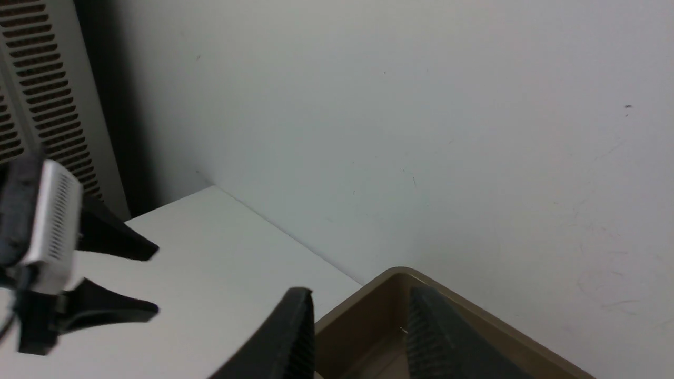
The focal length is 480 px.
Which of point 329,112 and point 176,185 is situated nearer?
point 329,112

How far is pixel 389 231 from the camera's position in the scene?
0.699 m

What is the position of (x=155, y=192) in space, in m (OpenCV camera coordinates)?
(-0.514, -0.014, 1.288)

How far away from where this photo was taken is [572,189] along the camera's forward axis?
1.596 ft

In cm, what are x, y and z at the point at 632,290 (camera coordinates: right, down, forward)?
(28.7, 9.3, 48.3)

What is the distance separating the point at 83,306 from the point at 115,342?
383mm

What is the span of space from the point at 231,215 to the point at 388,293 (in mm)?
403

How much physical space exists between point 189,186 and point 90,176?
0.205 metres

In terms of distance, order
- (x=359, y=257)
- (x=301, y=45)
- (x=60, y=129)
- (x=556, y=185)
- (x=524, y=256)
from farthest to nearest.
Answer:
(x=60, y=129)
(x=359, y=257)
(x=301, y=45)
(x=524, y=256)
(x=556, y=185)

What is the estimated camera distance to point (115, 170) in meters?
1.098

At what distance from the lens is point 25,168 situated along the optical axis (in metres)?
0.321

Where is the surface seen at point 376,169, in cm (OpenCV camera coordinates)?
(4.1, -4.1, 66.9)

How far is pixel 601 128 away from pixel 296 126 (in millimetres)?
447

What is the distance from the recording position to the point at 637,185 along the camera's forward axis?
442 millimetres

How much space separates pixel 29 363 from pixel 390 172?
1.804 feet

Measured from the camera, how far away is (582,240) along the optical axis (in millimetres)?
499

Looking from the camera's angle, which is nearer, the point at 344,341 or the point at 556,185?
the point at 556,185

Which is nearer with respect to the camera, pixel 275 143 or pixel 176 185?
pixel 275 143

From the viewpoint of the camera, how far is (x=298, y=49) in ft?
2.247

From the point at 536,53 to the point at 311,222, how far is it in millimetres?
477

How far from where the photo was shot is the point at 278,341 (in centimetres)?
8.8

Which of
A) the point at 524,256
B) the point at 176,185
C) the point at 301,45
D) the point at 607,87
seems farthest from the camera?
the point at 176,185

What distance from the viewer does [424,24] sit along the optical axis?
530mm
